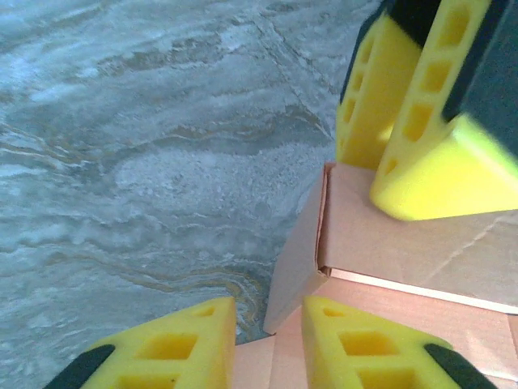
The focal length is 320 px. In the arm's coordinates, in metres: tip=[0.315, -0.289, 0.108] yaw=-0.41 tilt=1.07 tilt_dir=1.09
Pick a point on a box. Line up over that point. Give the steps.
Box: at (405, 242)
Where the gripper would land: (244, 359)
Gap right in the picture ≈ 0.042 m
Gap up in the picture ≈ 0.021 m
Picture right, in the arm's axes = (cos(yaw), sin(yaw)) = (cos(-0.41), sin(-0.41)) = (0.917, -0.399)
Picture up, in the arm's axes = (-sin(yaw), cos(yaw)) = (0.399, 0.917)
Move = gap right * picture right + gap up * picture up = 0.042 * (0.917, -0.399) + 0.021 * (0.399, 0.917) = (0.047, 0.002) m
Goal = tip + move = (0.315, -0.289) + (0.047, 0.002) = (0.362, -0.287) m
Length of the move = sqrt(0.047^2 + 0.002^2) = 0.047 m
Lined up already (within 0.02 m)? 0.047 >= 0.02, so no
